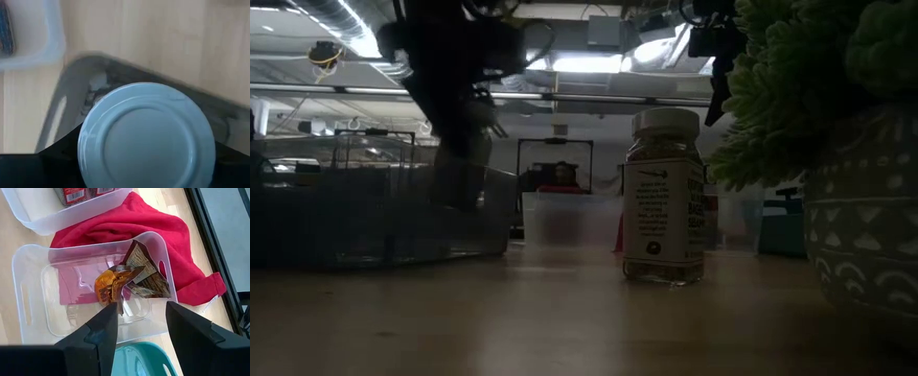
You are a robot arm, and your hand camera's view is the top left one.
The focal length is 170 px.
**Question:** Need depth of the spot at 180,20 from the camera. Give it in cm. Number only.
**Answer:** 20.3

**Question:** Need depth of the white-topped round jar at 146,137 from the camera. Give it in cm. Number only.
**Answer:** 6.0

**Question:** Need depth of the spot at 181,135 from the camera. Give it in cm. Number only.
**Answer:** 5.9

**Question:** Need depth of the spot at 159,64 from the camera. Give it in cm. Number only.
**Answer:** 20.4

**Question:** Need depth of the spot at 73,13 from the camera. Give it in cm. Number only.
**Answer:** 19.6

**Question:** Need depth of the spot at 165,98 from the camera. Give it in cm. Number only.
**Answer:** 6.2

